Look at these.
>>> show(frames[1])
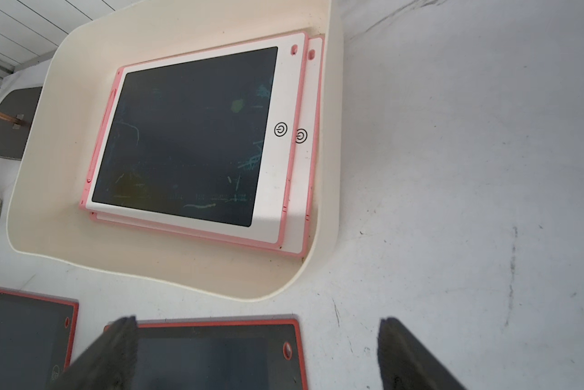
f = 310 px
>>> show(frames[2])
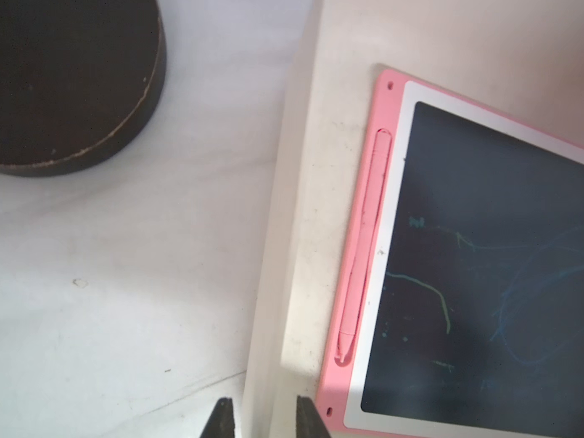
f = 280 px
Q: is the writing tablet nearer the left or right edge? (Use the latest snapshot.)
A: right
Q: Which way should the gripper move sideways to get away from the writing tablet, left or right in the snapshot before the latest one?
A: right
